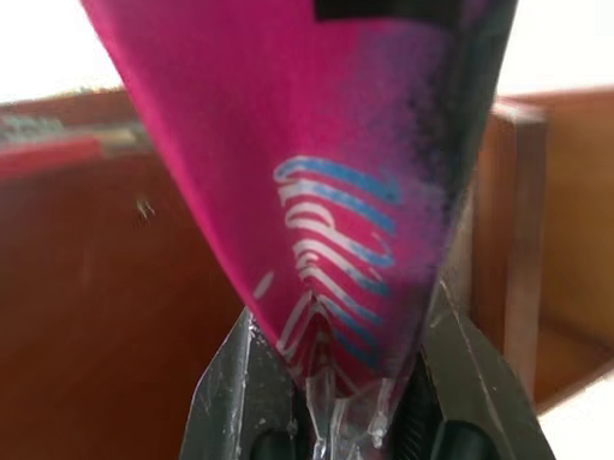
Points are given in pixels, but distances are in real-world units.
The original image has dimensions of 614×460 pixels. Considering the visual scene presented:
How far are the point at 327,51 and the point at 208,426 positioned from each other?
4.7 centimetres

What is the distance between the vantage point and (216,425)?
0.197 feet

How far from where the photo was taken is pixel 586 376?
284 millimetres

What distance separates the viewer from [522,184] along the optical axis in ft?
0.603

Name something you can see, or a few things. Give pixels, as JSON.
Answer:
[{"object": "thick magenta-pink glossy paperback", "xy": [310, 141]}]

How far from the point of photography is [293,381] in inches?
2.53

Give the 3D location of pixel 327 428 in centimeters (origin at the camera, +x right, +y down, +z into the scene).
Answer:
(0.3, 2.8, 6.6)

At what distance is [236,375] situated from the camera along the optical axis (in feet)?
0.215

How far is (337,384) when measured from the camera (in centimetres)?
6.4

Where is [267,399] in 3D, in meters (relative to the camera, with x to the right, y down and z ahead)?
(-0.005, 0.022, 0.062)

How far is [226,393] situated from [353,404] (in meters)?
0.017

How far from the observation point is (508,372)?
67 mm

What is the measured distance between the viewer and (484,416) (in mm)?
61
